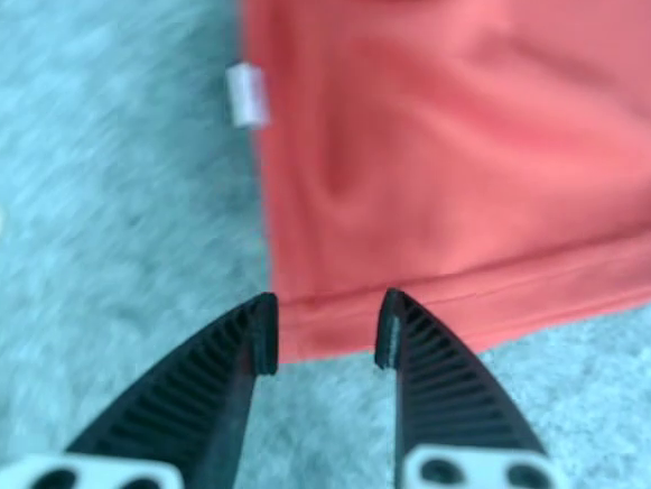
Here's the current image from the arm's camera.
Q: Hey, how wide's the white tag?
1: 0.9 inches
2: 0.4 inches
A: 2
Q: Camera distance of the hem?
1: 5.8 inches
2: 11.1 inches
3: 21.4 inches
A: 1
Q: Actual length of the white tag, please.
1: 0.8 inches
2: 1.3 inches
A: 1
